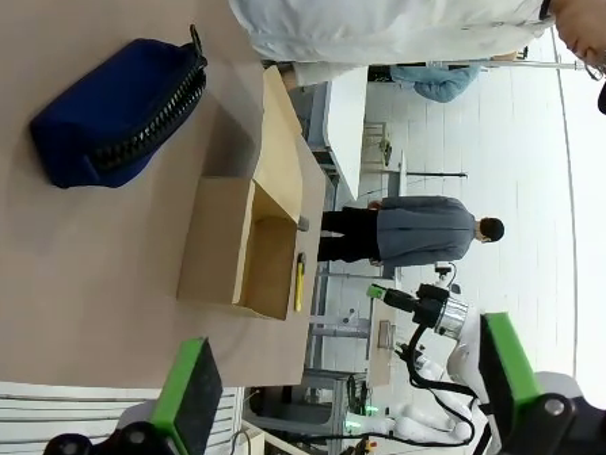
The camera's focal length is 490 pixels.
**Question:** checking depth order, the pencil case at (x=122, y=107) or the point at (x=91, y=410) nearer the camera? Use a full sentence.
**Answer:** Comparing how far the pencil case at (x=122, y=107) and the point at (x=91, y=410) are from the camera, the nearer is the pencil case at (x=122, y=107).

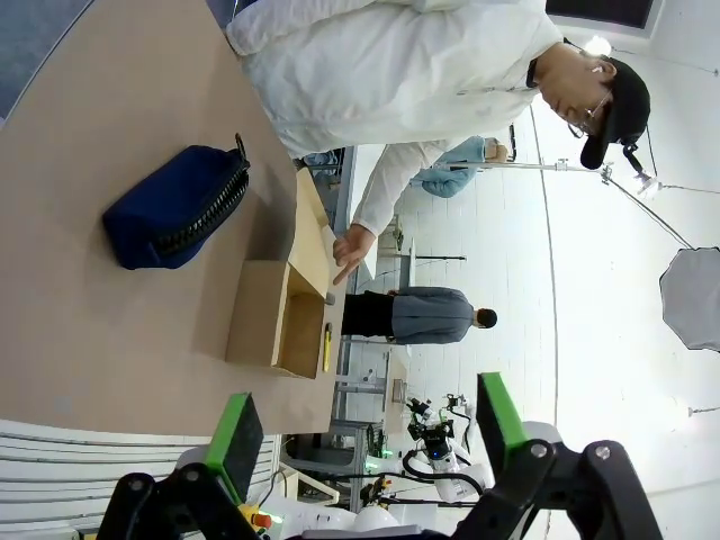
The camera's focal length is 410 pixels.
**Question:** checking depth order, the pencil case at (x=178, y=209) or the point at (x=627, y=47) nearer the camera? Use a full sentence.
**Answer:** Comparing how far the pencil case at (x=178, y=209) and the point at (x=627, y=47) are from the camera, the nearer is the pencil case at (x=178, y=209).

